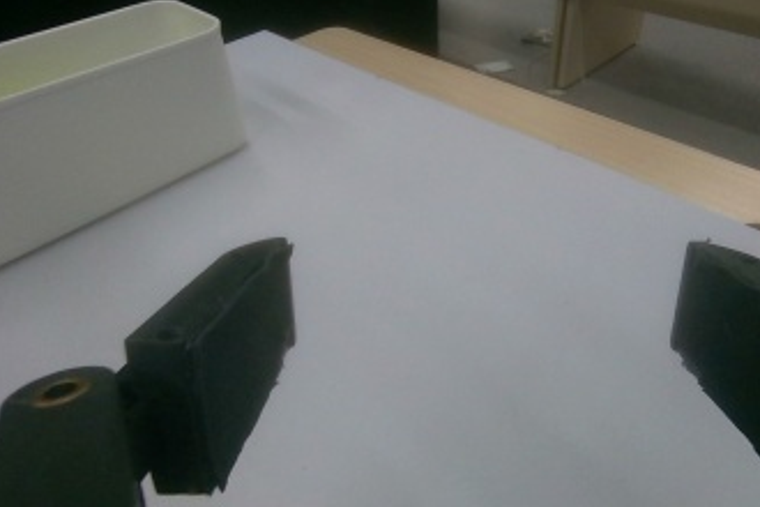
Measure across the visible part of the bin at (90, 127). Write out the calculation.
Real span ≈ 13.5 cm
Opposite edges: (50, 31), (102, 215)
Span in pixels = √((102 − 50)² + (215 − 31)²) = 191 px
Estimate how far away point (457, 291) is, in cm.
28.0
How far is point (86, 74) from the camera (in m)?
0.29
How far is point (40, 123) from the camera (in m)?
0.28
